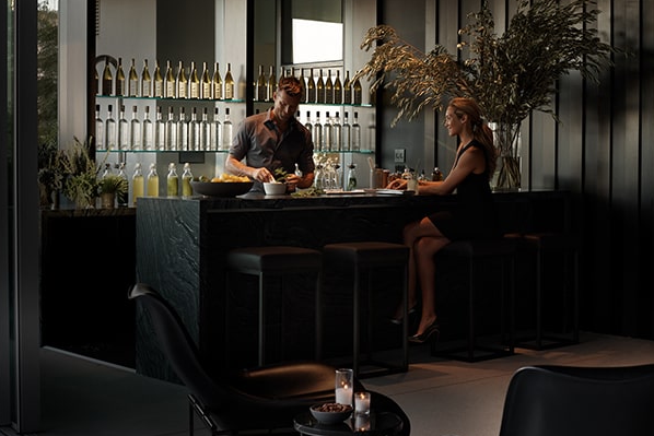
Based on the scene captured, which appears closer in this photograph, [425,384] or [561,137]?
[425,384]

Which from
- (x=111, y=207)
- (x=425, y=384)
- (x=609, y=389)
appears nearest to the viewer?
(x=609, y=389)

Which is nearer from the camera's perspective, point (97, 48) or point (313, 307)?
point (313, 307)

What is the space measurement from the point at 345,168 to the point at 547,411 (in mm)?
6891

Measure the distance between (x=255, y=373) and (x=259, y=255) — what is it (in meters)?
1.38

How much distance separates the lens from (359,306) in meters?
6.45

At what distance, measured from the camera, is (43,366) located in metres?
6.75

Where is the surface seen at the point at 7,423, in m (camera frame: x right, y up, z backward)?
(-1.62, -1.04, -5.22)

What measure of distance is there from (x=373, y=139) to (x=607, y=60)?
246 centimetres

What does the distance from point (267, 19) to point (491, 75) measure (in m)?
2.58

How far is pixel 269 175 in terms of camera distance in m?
6.62

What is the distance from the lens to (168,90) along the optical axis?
834 centimetres

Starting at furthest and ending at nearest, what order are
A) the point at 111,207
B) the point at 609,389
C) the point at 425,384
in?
the point at 111,207 → the point at 425,384 → the point at 609,389

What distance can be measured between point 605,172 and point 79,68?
414cm

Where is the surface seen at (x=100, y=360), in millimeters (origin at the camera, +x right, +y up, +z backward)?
(-1530, -959, -6940)

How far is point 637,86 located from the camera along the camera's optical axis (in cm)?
778

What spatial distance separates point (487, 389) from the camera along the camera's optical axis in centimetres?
610

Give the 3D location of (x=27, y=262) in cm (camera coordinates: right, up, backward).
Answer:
(-147, -22, -506)

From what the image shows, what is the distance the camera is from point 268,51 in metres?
9.51

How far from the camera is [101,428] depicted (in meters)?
5.16

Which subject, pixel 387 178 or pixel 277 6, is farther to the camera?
pixel 277 6

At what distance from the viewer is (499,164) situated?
8146 millimetres

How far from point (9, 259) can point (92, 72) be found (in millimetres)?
3007
